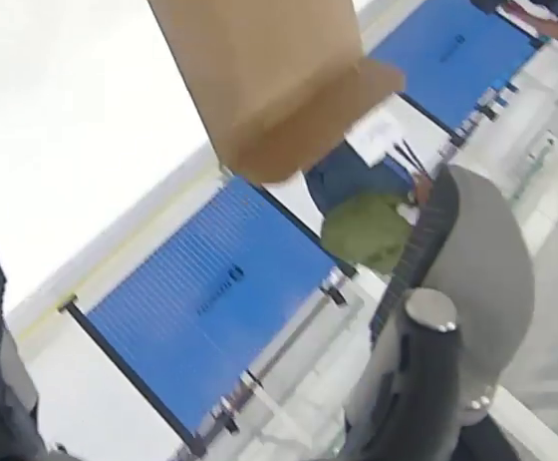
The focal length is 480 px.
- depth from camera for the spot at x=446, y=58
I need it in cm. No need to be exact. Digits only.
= 466
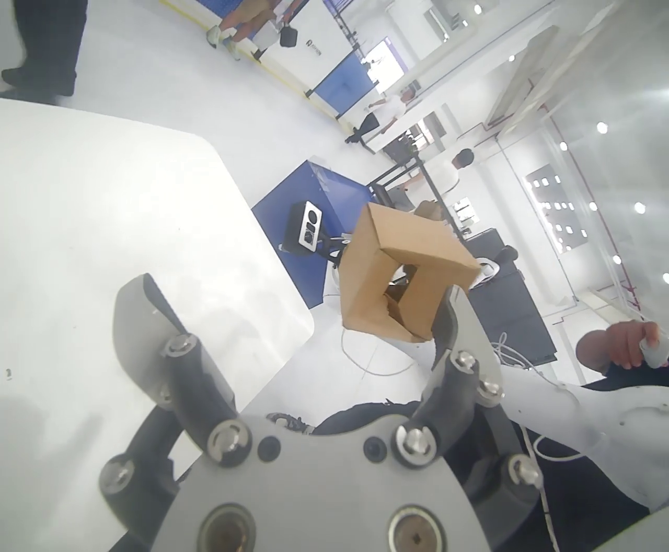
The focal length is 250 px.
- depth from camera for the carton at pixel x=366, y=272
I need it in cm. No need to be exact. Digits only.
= 18
